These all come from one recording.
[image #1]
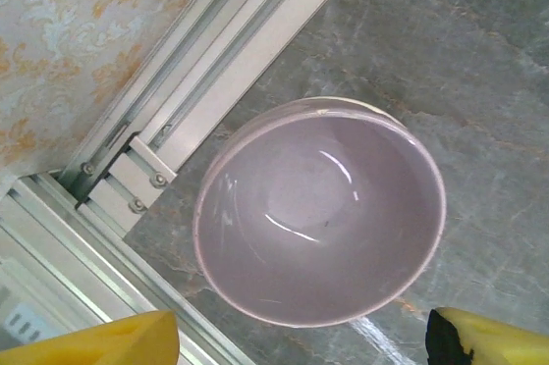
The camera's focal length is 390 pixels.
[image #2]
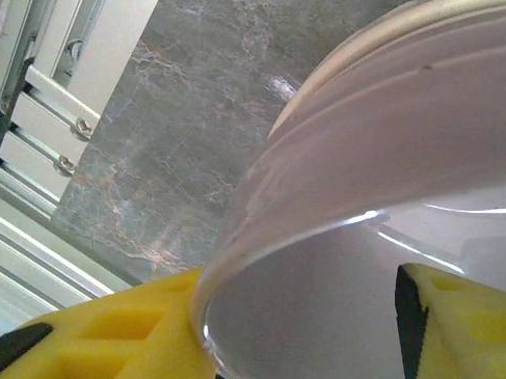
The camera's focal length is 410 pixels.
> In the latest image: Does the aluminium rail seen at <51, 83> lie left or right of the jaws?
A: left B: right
A
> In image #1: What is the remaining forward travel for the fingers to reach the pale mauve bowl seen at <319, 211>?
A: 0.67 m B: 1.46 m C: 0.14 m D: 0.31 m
C
